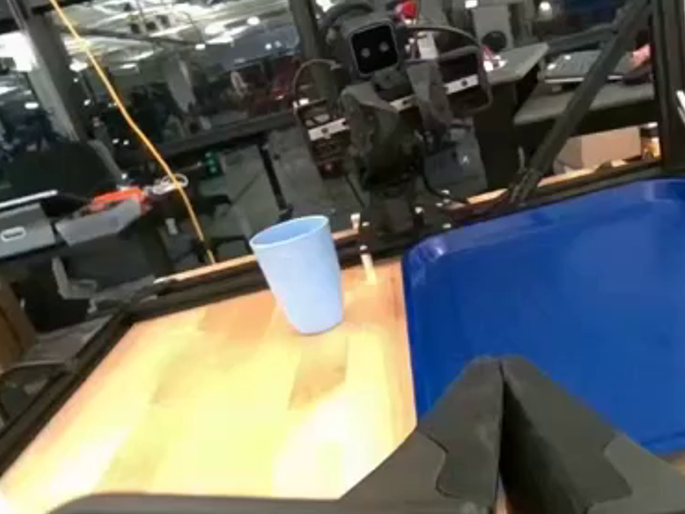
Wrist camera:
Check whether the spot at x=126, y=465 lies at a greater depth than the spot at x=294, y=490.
yes
